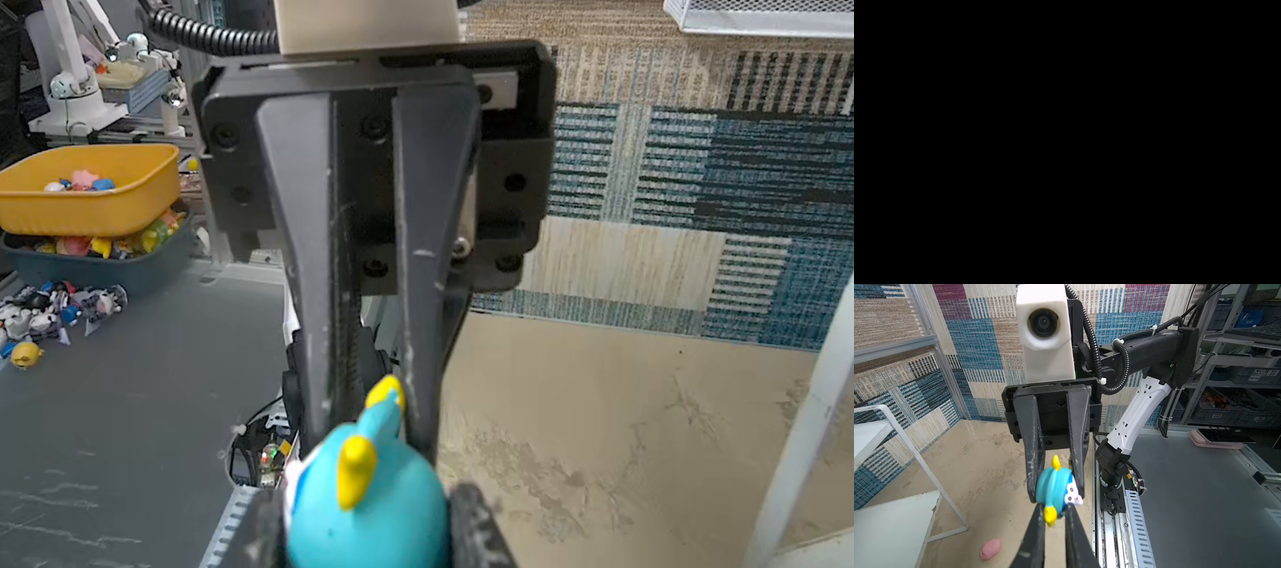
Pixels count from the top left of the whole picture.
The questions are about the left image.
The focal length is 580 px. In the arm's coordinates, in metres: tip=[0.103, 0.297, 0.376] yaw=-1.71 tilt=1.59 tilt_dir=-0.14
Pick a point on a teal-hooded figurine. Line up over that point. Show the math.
Teal-hooded figurine: at (367, 537)
Going straight down, the gripper lands at: (358, 529)
Offset right in the picture ≈ 0.002 m
Offset up in the picture ≈ -0.011 m
Picture right, in the arm's axes = (cos(yaw), sin(yaw)) = (cos(-1.71), sin(-1.71)) = (-0.139, -0.990)
Picture up, in the arm's axes = (-sin(yaw), cos(yaw)) = (0.990, -0.139)
Move = offset right × picture right + offset up × picture up = 0.002 × (-0.139, -0.990) + (-0.011) × (0.990, -0.139) = (-0.011, 0.000) m
Goal = tip + move = (0.103, 0.297) + (-0.011, 0.000) = (0.092, 0.297) m
Distance to move = √((-0.011)² + 0.000²) = 0.011 m
Lined up to begin with (within 0.02 m)? 0.011 < 0.02, so yes
